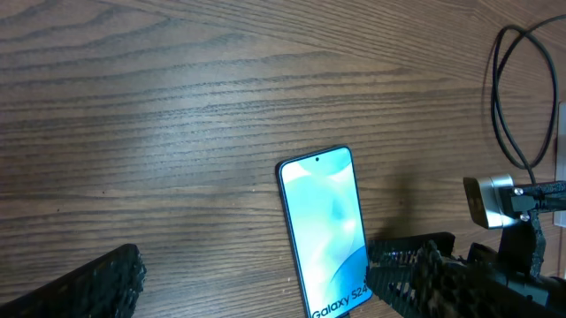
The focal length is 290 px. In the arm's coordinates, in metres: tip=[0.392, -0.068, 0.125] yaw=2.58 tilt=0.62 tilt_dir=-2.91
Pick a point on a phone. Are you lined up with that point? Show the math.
Phone: pixel (315, 175)
Spot straight below the gripper: (201, 200)
Offset right in the image ≈ 0.095 m
Offset up in the image ≈ 0.016 m
Image right, in the arm's axes = (cos(yaw), sin(yaw)) = (cos(2.58), sin(2.58)) = (-0.846, 0.533)
Image up, in the arm's axes = (-sin(yaw), cos(yaw)) = (-0.533, -0.846)
Move = offset right × image right + offset up × image up = 0.095 × (-0.846, 0.533) + 0.016 × (-0.533, -0.846) = (-0.089, 0.037) m
New position = tip + move = (0.392, -0.068) + (-0.089, 0.037) = (0.303, -0.031) m
Distance to move = √((-0.089)² + 0.037²) = 0.096 m
Lined up (within 0.02 m)? 0.096 ≥ 0.02, so no
